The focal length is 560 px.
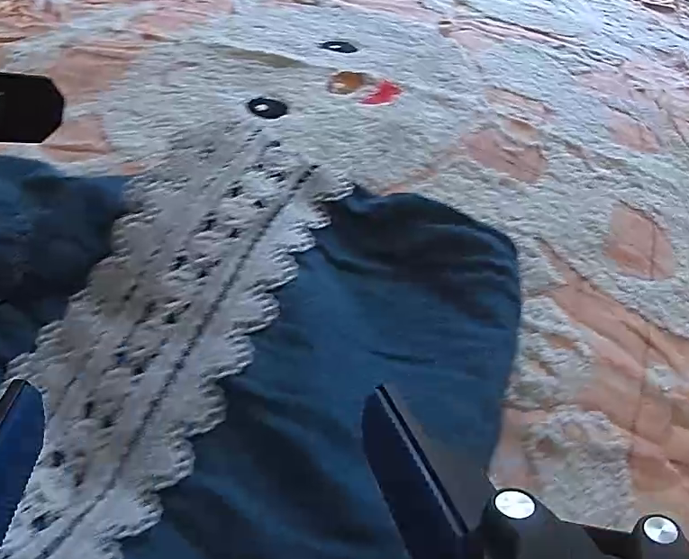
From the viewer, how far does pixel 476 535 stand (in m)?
0.077

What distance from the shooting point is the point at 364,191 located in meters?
0.240

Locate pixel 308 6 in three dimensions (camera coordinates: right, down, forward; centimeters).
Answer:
(-2.3, -25.6, 47.8)

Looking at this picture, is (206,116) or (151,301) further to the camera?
(206,116)

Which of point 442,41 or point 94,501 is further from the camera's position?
point 442,41

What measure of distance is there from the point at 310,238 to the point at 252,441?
0.086 meters

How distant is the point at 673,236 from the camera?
28.4cm

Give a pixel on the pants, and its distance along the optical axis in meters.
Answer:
(208, 380), 0.167 meters

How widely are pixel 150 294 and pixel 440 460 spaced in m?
0.122

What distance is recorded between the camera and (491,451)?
0.172 m

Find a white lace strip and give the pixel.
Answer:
[191,326]

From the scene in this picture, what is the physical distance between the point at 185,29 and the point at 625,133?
14.41 inches

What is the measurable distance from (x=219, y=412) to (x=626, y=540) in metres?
0.122

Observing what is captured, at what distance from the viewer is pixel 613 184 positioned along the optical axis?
1.020 feet

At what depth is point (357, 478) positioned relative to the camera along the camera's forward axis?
159 mm

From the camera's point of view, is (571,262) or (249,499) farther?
(571,262)

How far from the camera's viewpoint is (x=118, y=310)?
0.177m

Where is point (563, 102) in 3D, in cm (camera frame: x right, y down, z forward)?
(16.8, -12.5, 37.4)

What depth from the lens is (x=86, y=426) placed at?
6.11 inches
